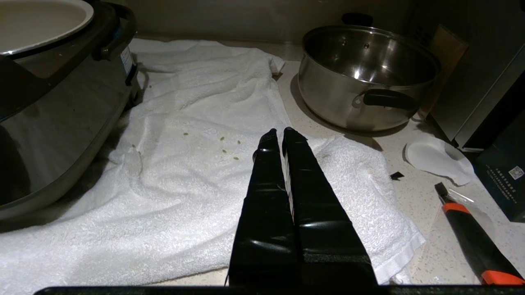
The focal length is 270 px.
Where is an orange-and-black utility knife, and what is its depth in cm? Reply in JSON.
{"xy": [494, 271], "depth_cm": 29.0}
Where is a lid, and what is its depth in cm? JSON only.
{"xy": [64, 19], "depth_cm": 38.0}
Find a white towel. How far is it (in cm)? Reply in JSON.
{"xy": [142, 232], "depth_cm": 31.3}
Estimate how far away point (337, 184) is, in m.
0.293
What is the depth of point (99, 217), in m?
0.322
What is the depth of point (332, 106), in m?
0.455
